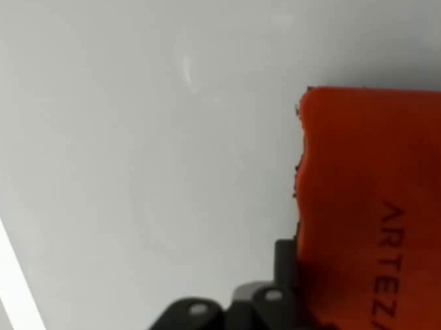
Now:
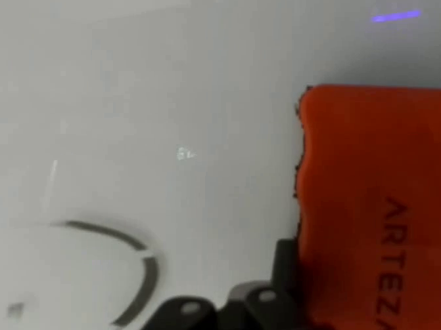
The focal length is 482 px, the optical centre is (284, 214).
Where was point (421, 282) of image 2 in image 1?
moved
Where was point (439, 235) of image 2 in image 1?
moved
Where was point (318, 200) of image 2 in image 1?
moved
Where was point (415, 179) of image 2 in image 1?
moved
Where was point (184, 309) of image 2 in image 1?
on the gripper
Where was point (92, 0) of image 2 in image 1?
out of view
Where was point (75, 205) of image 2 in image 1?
out of view
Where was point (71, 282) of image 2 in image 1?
out of view
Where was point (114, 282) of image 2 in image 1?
out of view
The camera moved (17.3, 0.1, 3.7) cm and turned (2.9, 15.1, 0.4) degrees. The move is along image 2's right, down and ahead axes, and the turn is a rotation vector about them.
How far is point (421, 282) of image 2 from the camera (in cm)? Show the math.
In image 1: it moved, so can't triangulate
Depth by eye ≈ 14.3 cm
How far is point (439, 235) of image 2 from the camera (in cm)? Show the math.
In image 1: it moved, so can't triangulate
Depth by eye ≈ 14.0 cm
